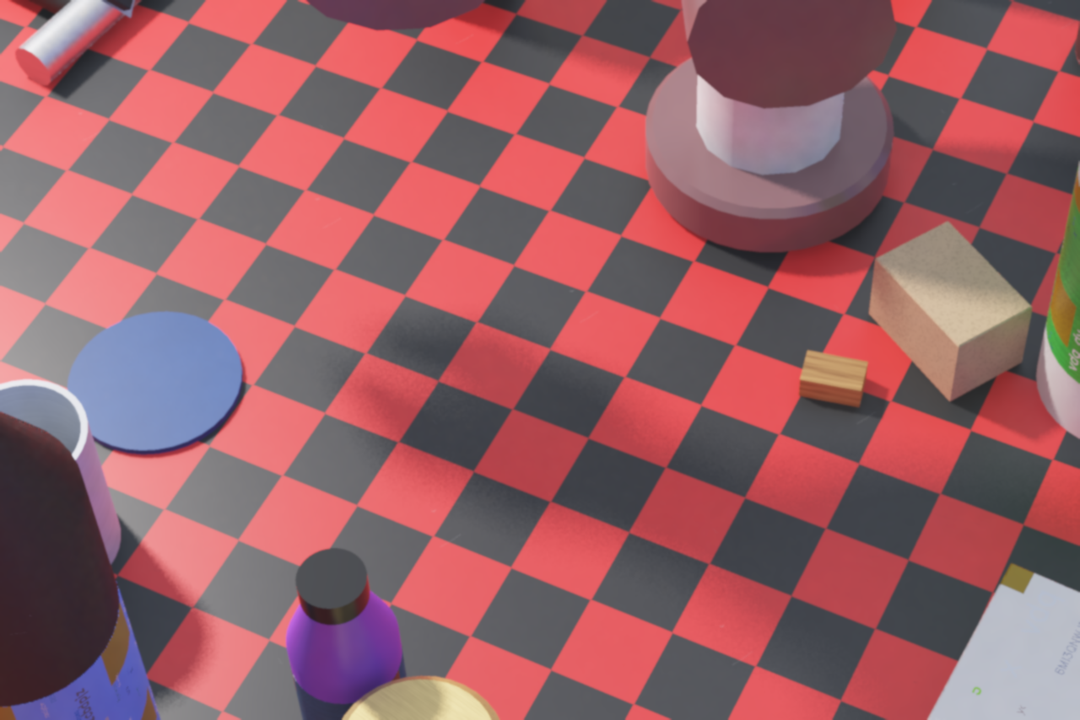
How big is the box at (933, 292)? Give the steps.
True span ≈ 8.5 cm
Edge pixels: (893, 249), (1005, 370)
Apparent span = √((1005 − 893)² + (370 − 249)²) = 165 px
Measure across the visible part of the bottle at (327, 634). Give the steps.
True span ≈ 4.8 cm
Edge pixels: (286, 644), (396, 620)
Apparent span = √((396 − 286)² + (644 − 620)²) = 113 px
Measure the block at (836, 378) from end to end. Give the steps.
True span ≈ 3.2 cm
Edge pixels: (802, 372), (864, 384)
Apparent span = √((864 − 802)² + (384 − 372)²) = 63 px
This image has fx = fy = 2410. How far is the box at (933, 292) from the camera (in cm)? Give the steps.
Distance from the camera = focal length × true span / apparent span = 2410 × 8.5 / 165 = 124.2 cm
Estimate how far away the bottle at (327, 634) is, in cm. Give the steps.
Distance from the camera = focal length × true span / apparent span = 2410 × 4.8 / 113 = 102.4 cm
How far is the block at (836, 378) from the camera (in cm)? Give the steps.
Distance from the camera = focal length × true span / apparent span = 2410 × 3.2 / 63 = 122.4 cm
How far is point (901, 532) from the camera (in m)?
1.19
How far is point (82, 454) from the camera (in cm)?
113.0
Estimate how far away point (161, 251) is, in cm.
132.3
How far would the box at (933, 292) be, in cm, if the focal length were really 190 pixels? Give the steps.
Distance from the camera = focal length × true span / apparent span = 190 × 8.5 / 165 = 9.8 cm
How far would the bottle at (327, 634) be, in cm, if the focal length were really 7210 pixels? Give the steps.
Distance from the camera = focal length × true span / apparent span = 7210 × 4.8 / 113 = 306.3 cm
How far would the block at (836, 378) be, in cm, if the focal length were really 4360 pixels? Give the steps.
Distance from the camera = focal length × true span / apparent span = 4360 × 3.2 / 63 = 221.5 cm
